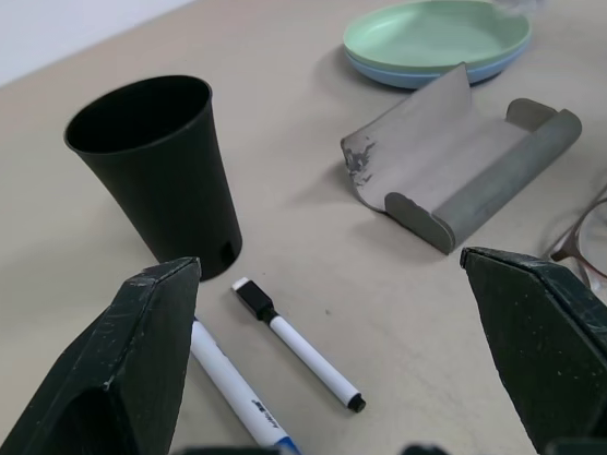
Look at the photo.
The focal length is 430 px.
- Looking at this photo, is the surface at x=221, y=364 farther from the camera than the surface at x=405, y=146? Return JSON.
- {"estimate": false}
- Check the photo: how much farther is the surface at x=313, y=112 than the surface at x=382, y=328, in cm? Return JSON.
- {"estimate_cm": 16.0}
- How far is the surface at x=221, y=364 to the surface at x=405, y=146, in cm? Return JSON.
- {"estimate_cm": 21.0}
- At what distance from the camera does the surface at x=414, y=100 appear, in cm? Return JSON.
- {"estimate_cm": 33.1}
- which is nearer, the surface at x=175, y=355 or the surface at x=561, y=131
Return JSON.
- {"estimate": "surface at x=175, y=355"}
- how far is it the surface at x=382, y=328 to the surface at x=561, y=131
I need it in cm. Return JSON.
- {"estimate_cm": 20.7}
